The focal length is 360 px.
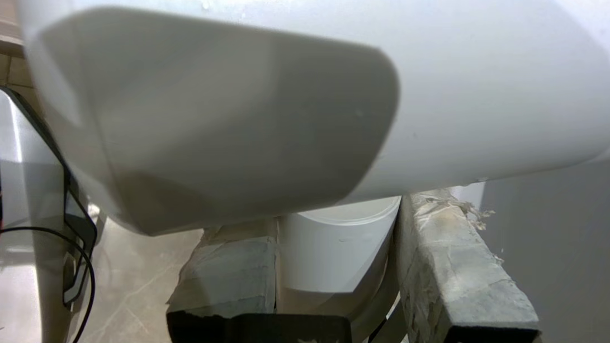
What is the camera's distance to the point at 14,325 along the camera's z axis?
590mm

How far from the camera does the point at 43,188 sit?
58.5 cm

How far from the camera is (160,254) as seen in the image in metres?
0.907

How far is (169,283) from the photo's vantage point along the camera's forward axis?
3.024 ft

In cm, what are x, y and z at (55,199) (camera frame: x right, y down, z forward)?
(-42.2, 4.8, 60.3)

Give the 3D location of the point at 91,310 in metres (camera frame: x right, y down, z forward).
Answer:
(-0.508, 0.331, 0.853)

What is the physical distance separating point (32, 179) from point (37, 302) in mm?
210

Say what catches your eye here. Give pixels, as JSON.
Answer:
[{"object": "white hair dryer", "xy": [332, 91]}]

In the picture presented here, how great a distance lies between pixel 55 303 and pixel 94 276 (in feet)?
0.632

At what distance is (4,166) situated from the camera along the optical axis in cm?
54.9

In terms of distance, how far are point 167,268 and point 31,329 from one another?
33.5 cm

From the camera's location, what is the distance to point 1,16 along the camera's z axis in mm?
505

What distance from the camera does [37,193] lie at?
580 mm

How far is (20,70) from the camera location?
0.708 metres

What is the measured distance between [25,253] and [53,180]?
0.408ft
